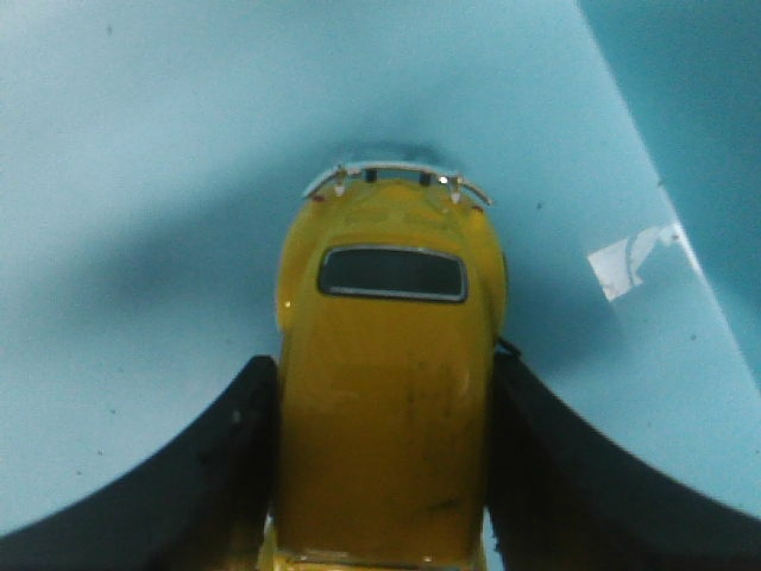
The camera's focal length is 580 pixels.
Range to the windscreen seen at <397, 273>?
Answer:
around 0.106 meters
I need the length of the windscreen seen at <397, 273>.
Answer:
around 0.026 meters
